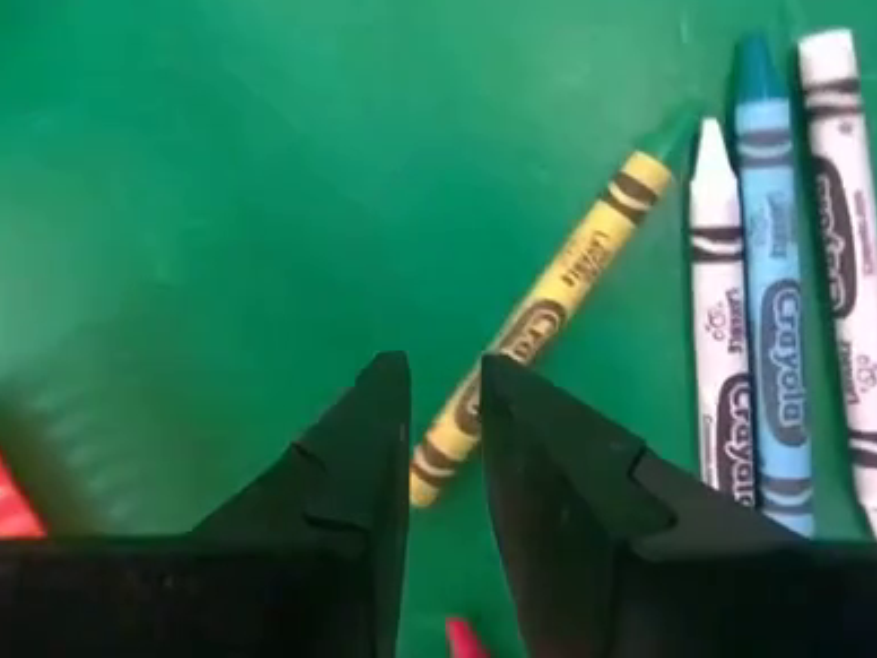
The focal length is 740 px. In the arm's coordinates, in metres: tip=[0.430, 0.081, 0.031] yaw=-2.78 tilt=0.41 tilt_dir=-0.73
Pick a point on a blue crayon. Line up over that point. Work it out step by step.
Blue crayon: pixel (769, 299)
Where the gripper would land: (466, 358)
Offset right in the picture ≈ 0.053 m
Offset up in the picture ≈ 0.012 m
Picture right, in the arm's axes = (cos(yaw), sin(yaw)) = (cos(-2.78), sin(-2.78)) = (-0.935, -0.354)
Picture up, in the arm's axes = (-sin(yaw), cos(yaw)) = (0.354, -0.935)
Move = offset right * picture right + offset up * picture up = 0.053 * (-0.935, -0.354) + 0.012 * (0.354, -0.935) = (-0.045, -0.030) m
Target = tip + move = (0.430, 0.081) + (-0.045, -0.030) = (0.385, 0.051) m
Distance to move = sqrt((-0.045)^2 + (-0.030)^2) = 0.054 m
Lined up to begin with (within 0.02 m)? 0.054 >= 0.02, so no
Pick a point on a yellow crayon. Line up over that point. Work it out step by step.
Yellow crayon: pixel (554, 299)
Where the gripper would land: (466, 358)
Offset right in the picture ≈ 0.016 m
Offset up in the picture ≈ 0.012 m
Picture right, in the arm's axes = (cos(yaw), sin(yaw)) = (cos(-2.78), sin(-2.78)) = (-0.935, -0.354)
Picture up, in the arm's axes = (-sin(yaw), cos(yaw)) = (0.354, -0.935)
Move = offset right * picture right + offset up * picture up = 0.016 * (-0.935, -0.354) + 0.012 * (0.354, -0.935) = (-0.011, -0.017) m
Target = tip + move = (0.430, 0.081) + (-0.011, -0.017) = (0.419, 0.064) m
Distance to move = sqrt((-0.011)^2 + (-0.017)^2) = 0.02025 m
Lined up to begin with (within 0.02 m)? 0.02025 >= 0.02, so no
